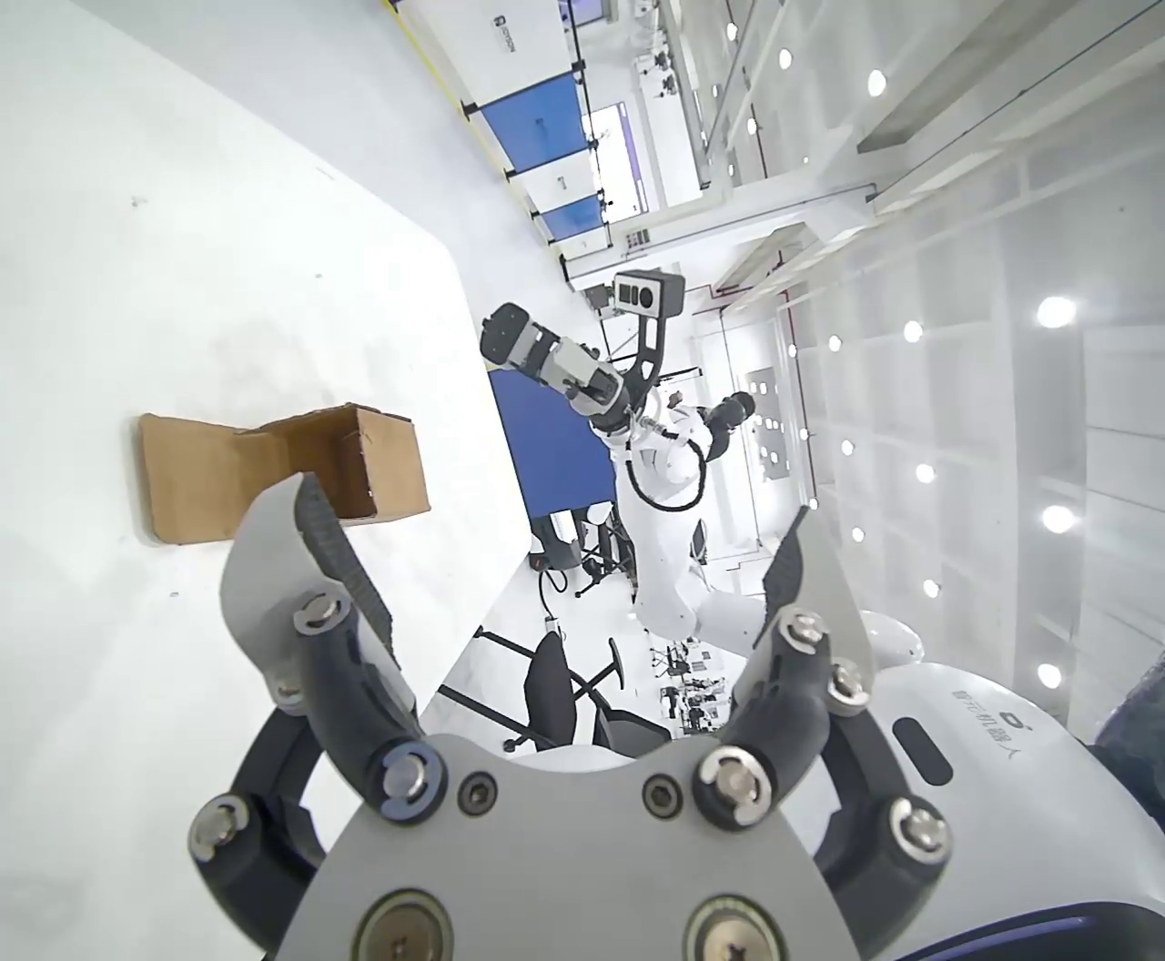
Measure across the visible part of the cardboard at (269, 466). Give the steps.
True span ≈ 18.0 cm
Edge pixels: (147, 481), (418, 450)
Span in the image = sqrt((418 - 147)^2 + (481 - 450)^2) = 273 px
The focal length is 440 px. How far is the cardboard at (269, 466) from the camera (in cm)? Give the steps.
Distance = focal length * true span / span in the image = 440 * 18.0 / 273 = 29.0 cm
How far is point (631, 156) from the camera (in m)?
5.132
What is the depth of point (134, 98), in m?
0.256
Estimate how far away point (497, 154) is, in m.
4.429
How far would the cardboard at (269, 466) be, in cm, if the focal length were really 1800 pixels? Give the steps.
Distance = focal length * true span / span in the image = 1800 * 18.0 / 273 = 118.7 cm
